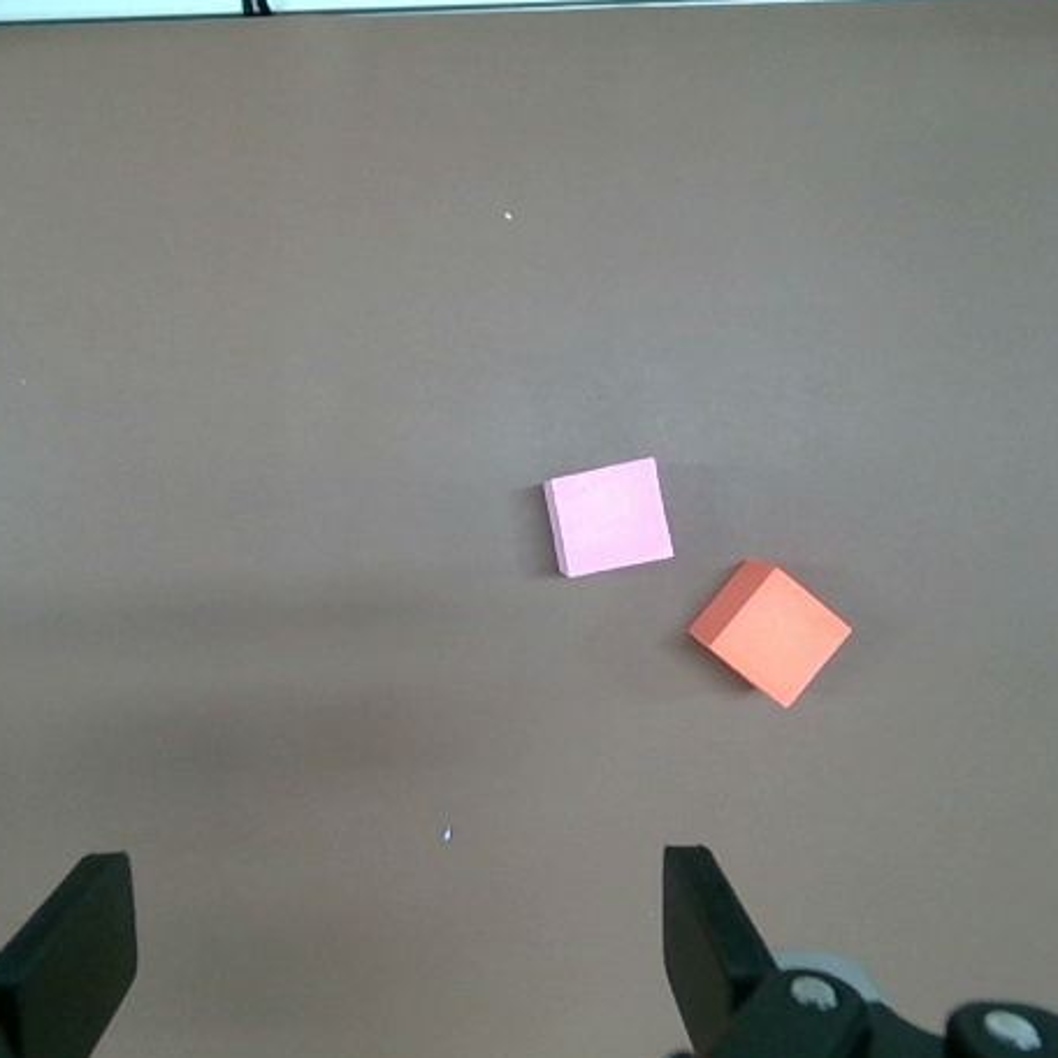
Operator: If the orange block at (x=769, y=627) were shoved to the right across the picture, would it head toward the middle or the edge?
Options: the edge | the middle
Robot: the edge
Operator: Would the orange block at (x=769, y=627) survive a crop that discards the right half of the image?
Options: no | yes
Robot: no
